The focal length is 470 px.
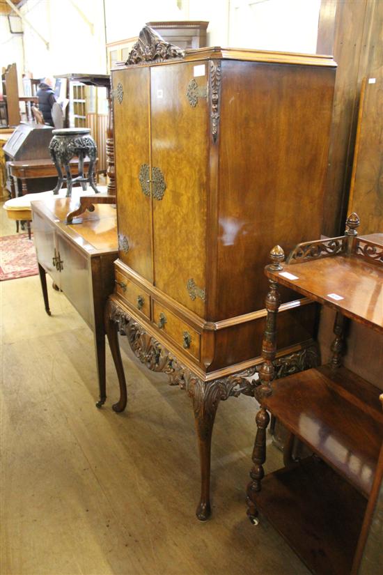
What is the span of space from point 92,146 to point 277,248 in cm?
213

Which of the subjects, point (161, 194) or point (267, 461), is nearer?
point (161, 194)

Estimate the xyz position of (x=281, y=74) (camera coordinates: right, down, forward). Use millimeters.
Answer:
(270, -636, 1408)

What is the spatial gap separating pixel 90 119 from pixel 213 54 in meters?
5.47

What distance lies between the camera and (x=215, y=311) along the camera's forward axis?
1.55 meters

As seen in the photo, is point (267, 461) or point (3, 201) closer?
point (267, 461)

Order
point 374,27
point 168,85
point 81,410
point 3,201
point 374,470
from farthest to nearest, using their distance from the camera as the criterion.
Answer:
point 3,201, point 81,410, point 374,27, point 168,85, point 374,470

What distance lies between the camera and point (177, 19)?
15.5ft

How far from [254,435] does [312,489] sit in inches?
22.8

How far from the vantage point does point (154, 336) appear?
6.24 feet

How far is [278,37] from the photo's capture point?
3332 mm

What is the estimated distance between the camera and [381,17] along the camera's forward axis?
78.8 inches

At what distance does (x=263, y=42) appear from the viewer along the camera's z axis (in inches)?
137

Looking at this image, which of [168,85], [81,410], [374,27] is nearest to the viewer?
[168,85]

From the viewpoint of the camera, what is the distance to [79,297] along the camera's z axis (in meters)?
2.48

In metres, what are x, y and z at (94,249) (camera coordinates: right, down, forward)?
(-0.46, -0.18, 2.22)

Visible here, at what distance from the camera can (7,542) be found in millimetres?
1747

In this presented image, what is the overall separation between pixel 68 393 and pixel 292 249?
1.61 metres

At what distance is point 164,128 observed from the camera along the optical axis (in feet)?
5.20

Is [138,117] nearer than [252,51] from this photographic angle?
No

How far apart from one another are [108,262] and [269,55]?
1.19m

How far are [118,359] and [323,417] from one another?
1180 mm

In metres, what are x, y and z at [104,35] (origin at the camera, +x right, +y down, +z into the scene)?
(-1.21, -3.48, 6.51)
